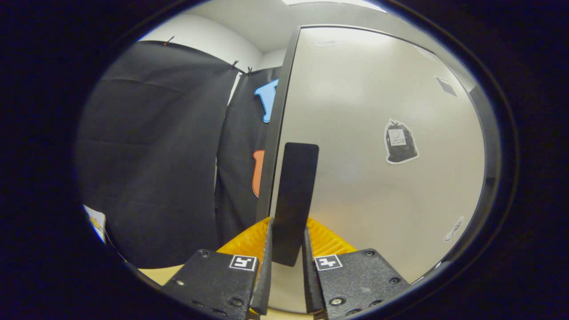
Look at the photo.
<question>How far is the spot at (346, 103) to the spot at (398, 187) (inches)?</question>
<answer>That's roughly 4.8 inches.</answer>
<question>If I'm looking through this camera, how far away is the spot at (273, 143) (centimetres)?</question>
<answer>Looks like 16.4 centimetres.</answer>
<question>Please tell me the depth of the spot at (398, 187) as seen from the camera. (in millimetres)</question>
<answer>Approximately 114 millimetres.</answer>
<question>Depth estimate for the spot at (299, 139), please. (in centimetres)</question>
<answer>About 15.7 centimetres.</answer>
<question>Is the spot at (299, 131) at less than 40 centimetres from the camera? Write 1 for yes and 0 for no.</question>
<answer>1</answer>
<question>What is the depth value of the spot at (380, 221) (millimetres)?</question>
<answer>The depth is 119 millimetres.</answer>
